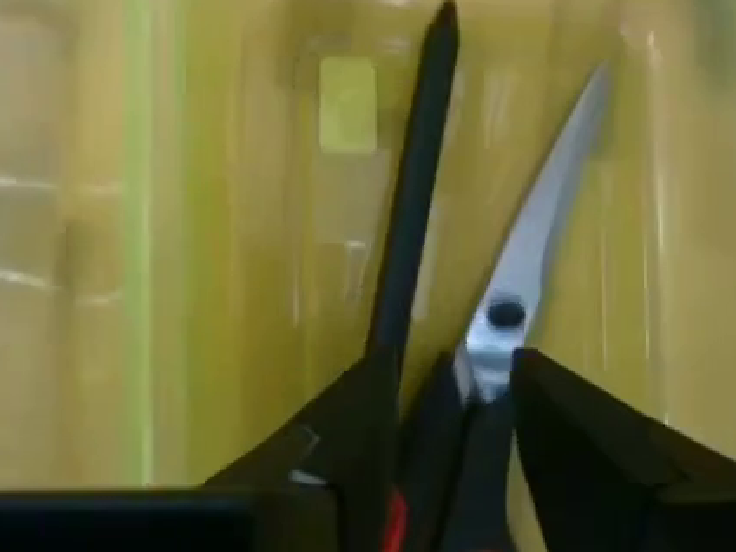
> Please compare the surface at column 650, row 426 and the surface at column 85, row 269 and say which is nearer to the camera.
surface at column 650, row 426
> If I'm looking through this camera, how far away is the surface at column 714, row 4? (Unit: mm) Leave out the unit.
172
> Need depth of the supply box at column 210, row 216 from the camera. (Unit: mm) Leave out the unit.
146
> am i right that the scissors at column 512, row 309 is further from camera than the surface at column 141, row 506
Yes.
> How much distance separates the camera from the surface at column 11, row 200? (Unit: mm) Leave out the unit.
141
